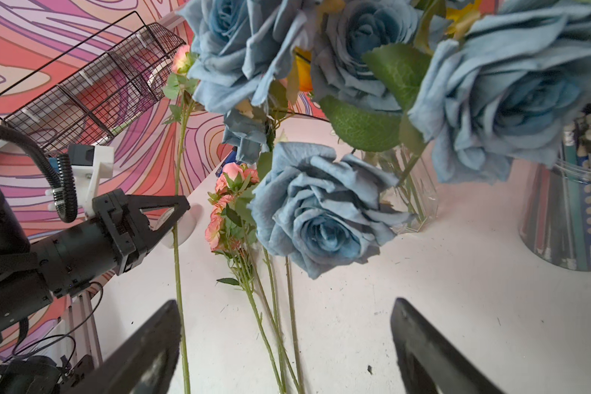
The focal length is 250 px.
> Rotate the picture 90 degrees clockwise. Does the stem at [291, 301] end up below or above the pencil jar at [582, 205]?
above
> First claim: the pencil jar at [582, 205] is closer to the camera than the stem at [291, 301]. Second claim: the stem at [291, 301] is closer to the camera than the pencil jar at [582, 205]. Which should be accepted, the first claim or the second claim?
the first claim
> A person faces the camera. To push the pencil jar at [582, 205] toward the stem at [291, 301], which way should they slide it, their right or left?
right
> Is the sign of range_to(the pencil jar at [582, 205]) minus range_to(the stem at [291, 301]) negative or positive?
negative
